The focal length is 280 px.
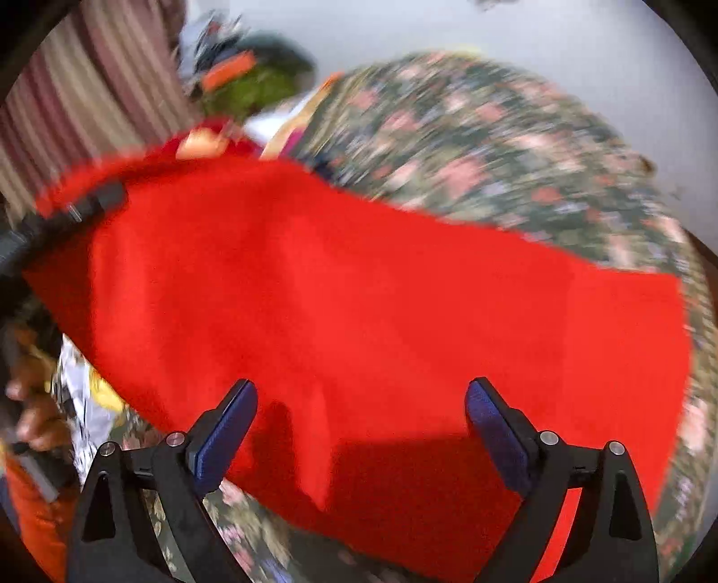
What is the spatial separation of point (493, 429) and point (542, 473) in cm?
3.4

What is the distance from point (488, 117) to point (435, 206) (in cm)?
31.2

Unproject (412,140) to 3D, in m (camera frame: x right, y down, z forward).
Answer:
(0.073, -0.232, 0.342)

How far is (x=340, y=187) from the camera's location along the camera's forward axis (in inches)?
13.87

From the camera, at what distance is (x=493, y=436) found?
84 millimetres

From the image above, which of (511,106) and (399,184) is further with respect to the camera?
(511,106)

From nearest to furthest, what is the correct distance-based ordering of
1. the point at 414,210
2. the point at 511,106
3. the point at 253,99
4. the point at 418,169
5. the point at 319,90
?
the point at 414,210, the point at 418,169, the point at 511,106, the point at 319,90, the point at 253,99

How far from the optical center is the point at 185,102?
108.9 cm

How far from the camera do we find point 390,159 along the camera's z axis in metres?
0.322

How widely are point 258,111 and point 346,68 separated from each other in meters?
0.630

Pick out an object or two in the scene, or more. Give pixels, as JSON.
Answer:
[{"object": "red cloth", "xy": [382, 305]}]

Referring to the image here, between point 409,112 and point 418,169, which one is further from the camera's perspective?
point 409,112

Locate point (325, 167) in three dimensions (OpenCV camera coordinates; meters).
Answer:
(-0.058, -0.215, 0.402)

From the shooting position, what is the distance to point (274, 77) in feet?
3.703

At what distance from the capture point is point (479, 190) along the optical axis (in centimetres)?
22.3

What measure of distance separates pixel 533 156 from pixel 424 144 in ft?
0.463

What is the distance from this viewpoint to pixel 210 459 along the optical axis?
6.5 cm

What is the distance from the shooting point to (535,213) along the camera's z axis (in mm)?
204
